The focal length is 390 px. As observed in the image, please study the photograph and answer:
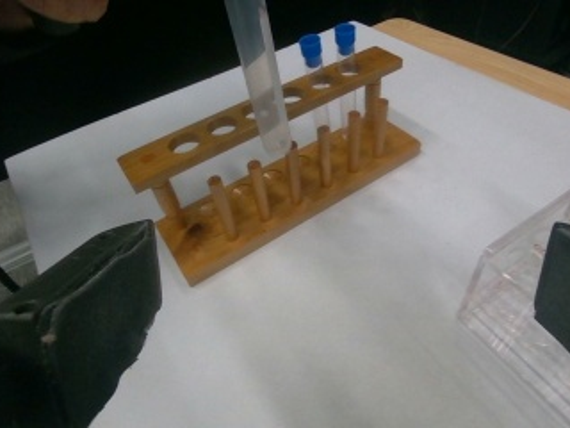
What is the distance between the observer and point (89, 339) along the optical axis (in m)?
0.07

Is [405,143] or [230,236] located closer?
[230,236]

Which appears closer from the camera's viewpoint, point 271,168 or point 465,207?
point 465,207

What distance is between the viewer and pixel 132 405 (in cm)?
24.2

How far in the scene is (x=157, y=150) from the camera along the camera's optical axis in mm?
272

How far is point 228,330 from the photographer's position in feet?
0.88

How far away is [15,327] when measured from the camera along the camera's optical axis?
0.181 feet

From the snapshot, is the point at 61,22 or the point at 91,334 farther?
the point at 61,22

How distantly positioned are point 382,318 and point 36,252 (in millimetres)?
292

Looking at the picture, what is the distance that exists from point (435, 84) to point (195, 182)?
298 millimetres

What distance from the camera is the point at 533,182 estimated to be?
1.055ft

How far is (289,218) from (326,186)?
4.5 cm

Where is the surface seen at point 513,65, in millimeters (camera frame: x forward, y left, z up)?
(493, -304, 197)

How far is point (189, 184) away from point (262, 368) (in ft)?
0.65

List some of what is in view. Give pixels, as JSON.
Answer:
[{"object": "wooden rack", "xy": [271, 170]}]

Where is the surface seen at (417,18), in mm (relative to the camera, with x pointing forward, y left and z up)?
(1482, -521, 765)

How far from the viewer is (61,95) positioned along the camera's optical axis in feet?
3.52

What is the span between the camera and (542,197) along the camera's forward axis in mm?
310
